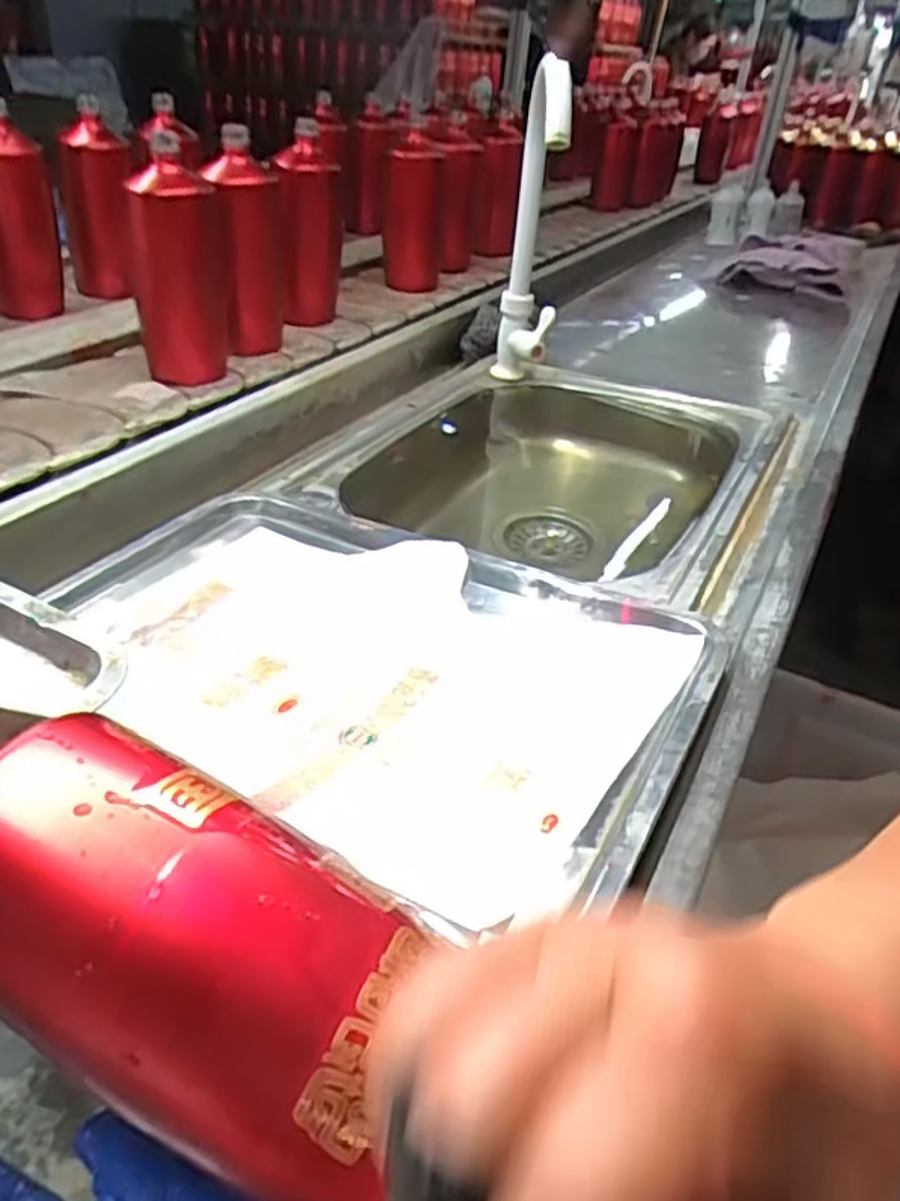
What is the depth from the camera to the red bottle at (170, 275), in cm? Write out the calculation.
Edges: (169, 131), (190, 388)
Real size across the line of sight ≈ 23.8 cm
Size in pixels = √((190 − 169)² + (388 − 131)²) = 258 px
Focal length ≈ 870 px
Distance = focal length × real size ÷ size in pixels = 870 × 23.8 ÷ 258 = 80.3 cm
